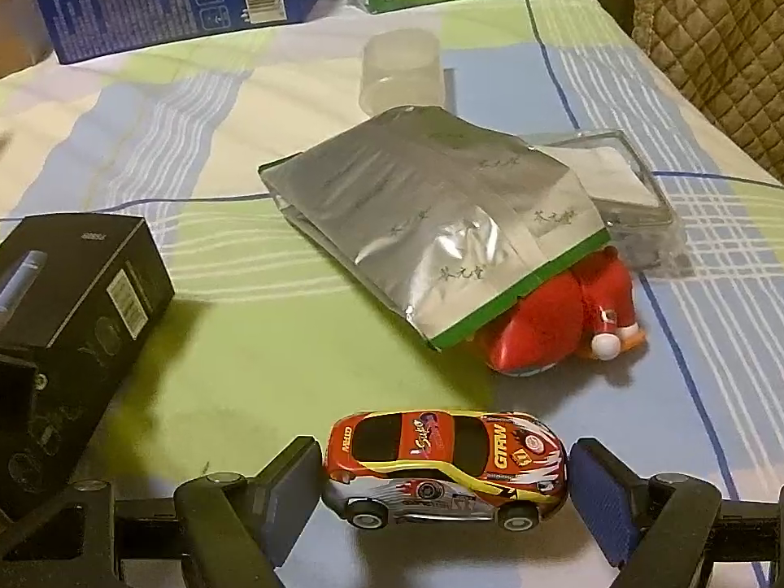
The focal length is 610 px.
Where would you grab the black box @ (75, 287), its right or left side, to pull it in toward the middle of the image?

right

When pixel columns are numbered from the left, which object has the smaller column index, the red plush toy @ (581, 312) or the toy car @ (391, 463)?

the toy car

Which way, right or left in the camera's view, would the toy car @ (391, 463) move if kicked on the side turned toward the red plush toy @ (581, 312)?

left

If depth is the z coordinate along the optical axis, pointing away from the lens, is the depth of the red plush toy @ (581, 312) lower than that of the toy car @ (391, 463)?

no

